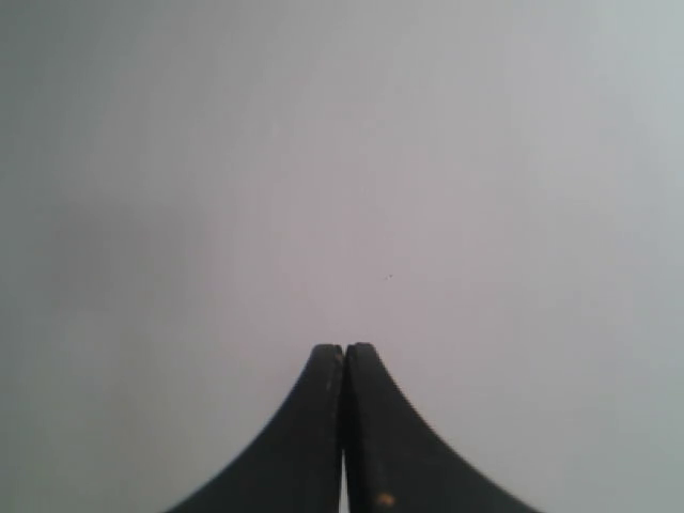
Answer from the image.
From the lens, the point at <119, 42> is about 0.57 meters away.
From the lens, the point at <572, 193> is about 0.53 meters away.
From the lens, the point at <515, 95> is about 0.54 meters away.
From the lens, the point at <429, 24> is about 0.55 meters away.
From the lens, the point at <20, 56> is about 0.58 meters away.
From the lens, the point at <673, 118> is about 0.52 meters away.
